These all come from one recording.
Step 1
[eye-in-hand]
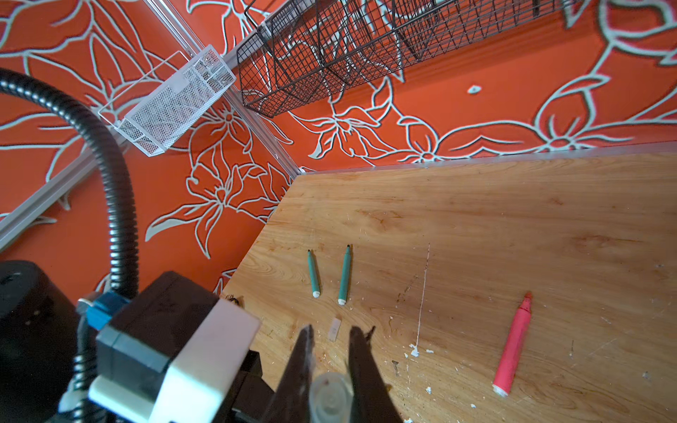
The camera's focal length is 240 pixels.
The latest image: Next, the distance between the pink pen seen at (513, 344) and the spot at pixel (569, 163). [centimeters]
30.0 cm

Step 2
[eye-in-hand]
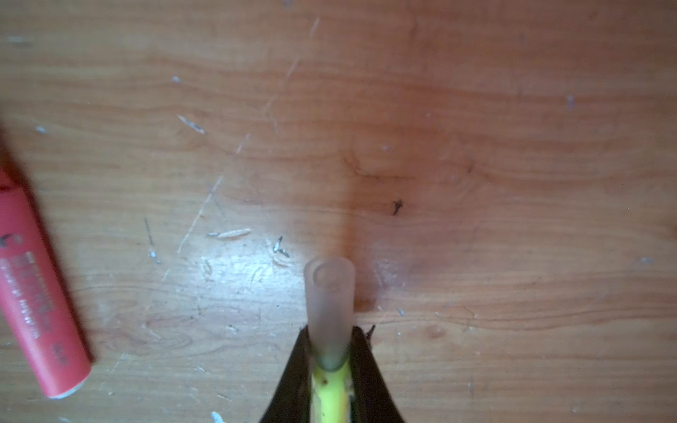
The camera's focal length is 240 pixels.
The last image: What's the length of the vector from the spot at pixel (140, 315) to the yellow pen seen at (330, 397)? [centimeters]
9.2 cm

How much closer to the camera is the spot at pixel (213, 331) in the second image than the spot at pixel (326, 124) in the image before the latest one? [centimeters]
55.7 cm

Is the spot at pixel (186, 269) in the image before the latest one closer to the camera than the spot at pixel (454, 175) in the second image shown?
nope

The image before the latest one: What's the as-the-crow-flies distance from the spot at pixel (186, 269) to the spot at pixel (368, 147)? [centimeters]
60.3 cm

